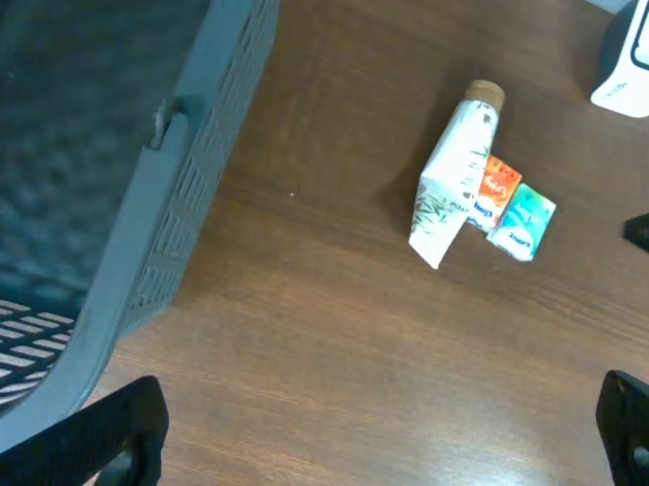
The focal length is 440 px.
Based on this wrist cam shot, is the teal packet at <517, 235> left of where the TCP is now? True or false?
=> False
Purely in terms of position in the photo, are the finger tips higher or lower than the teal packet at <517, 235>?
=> Lower
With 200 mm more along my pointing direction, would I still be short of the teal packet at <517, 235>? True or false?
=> True
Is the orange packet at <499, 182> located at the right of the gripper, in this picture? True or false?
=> True
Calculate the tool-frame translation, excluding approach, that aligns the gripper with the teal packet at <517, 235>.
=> 14.5 cm right; 13.4 cm down
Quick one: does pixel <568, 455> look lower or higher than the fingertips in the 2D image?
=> Lower
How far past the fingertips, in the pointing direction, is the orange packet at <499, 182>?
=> Approximately 40.4 cm
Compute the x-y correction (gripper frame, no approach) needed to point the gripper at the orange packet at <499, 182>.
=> 12.7 cm right; 8.3 cm down
